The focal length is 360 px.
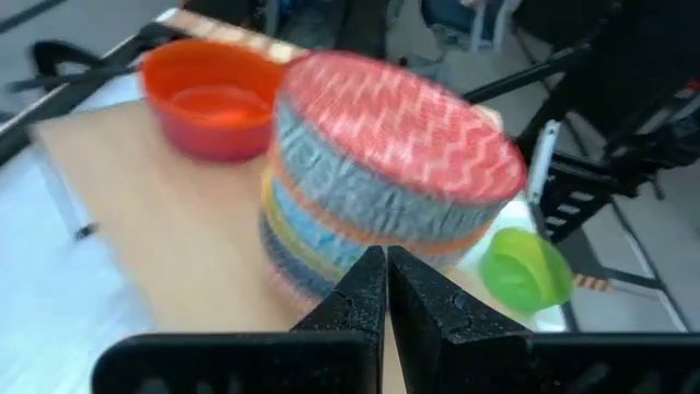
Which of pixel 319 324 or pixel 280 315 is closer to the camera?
pixel 319 324

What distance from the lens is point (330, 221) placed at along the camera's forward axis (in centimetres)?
14.4

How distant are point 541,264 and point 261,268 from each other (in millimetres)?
416

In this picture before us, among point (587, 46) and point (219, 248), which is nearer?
point (219, 248)

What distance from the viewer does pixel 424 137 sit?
147 mm

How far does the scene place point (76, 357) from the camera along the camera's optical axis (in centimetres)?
30.1

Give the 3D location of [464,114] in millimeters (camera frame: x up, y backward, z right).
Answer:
(44, -181, 57)

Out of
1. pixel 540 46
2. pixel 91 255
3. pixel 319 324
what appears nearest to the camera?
pixel 319 324

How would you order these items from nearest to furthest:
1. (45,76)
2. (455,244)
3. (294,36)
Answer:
(455,244) → (45,76) → (294,36)

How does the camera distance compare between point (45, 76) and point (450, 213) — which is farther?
point (45, 76)

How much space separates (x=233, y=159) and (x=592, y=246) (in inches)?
91.60

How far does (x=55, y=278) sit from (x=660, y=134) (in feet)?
3.072

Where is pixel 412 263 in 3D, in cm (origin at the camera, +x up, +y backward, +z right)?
(-1.6, -9.0, 1.5)

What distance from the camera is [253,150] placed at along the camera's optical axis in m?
0.294

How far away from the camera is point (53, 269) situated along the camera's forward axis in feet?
1.122

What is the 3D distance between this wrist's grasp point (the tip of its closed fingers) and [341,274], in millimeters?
52

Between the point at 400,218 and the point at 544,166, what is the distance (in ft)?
2.034

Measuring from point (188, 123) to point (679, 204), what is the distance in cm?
363.8

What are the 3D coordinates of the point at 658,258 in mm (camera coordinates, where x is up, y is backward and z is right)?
(-357, -2157, 1883)

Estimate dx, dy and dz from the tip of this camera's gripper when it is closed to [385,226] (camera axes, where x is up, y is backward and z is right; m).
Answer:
(0.009, -0.025, 0.002)

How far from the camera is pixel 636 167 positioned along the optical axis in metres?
0.703

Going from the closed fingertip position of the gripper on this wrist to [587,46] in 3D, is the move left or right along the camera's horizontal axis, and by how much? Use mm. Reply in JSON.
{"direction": "right", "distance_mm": 366}

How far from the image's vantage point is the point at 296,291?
18.6 cm

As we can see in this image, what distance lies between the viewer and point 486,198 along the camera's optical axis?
0.421 ft

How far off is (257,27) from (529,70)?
5.026 ft

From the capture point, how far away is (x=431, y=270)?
0.085 meters

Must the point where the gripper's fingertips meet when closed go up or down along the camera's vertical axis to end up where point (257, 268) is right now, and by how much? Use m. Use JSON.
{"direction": "down", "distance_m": 0.027}
